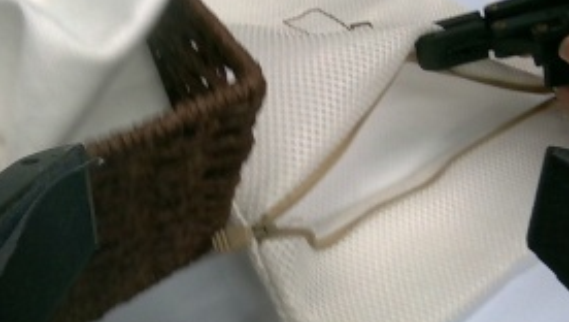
[request] Which one is more in the foreground, the beige zipper at pixel (382,205) or the spot at pixel (450,108)?
[reply] the beige zipper at pixel (382,205)
[request] Quick one: the spot at pixel (411,199) nearer the lens than the spot at pixel (242,215)?
[reply] no
[request] How far would I have to move to get from the spot at pixel (543,19) to the beige zipper at pixel (382,205) in a straight line, in cm?
[reply] 13.4 cm
[request] Could you figure out which of the spot at pixel (182,304) and the spot at pixel (75,290) is farther away?
[reply] the spot at pixel (182,304)
[request] Distance, the spot at pixel (242,215) to the spot at pixel (411,199), in cm?
[reply] 11.0 cm
